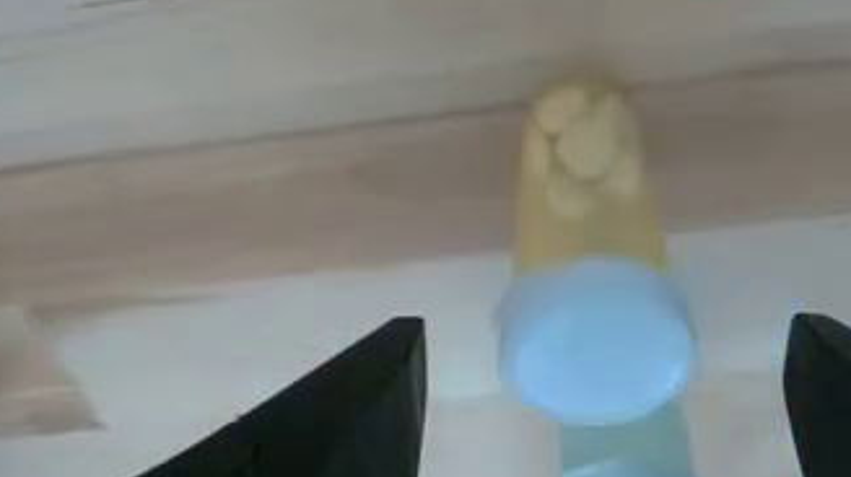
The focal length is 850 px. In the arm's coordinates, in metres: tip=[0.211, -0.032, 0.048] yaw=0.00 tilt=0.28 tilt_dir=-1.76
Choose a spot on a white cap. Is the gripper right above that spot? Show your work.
White cap: pixel (592, 317)
Going straight down, the gripper lands at: (613, 271)
Error right in the picture ≈ -0.003 m
Error up in the picture ≈ -0.003 m
Picture right, in the arm's axes = (cos(yaw), sin(yaw)) = (cos(0.00), sin(0.00)) = (1.000, 0.000)
Picture up, in the arm's axes = (-sin(yaw), cos(yaw)) = (0.000, 1.000)
Move = error right × picture right + error up × picture up = -0.003 × (1.000, 0.000) + (-0.003) × (0.000, 1.000) = (-0.003, -0.003) m
Target = tip + move = (0.211, -0.032) + (-0.003, -0.003) = (0.208, -0.035) m
Length of the move = √((-0.003)² + (-0.003)²) = 0.004 m
Lined up (within 0.02 m)? 0.004 < 0.02, so yes
